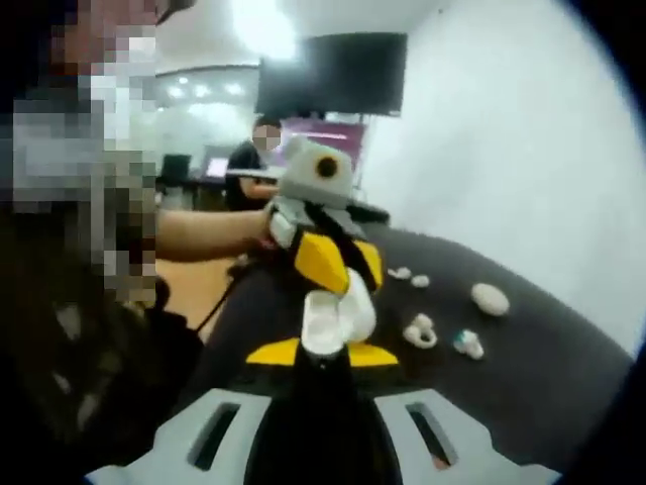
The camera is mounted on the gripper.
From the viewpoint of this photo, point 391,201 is 133 centimetres away.
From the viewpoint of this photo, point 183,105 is 187 centimetres away.
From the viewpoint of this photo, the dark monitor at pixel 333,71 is 59 centimetres away.
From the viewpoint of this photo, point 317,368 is 9 centimetres away.
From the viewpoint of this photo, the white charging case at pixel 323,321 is 11 centimetres away.
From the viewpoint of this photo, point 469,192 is 67 centimetres away.
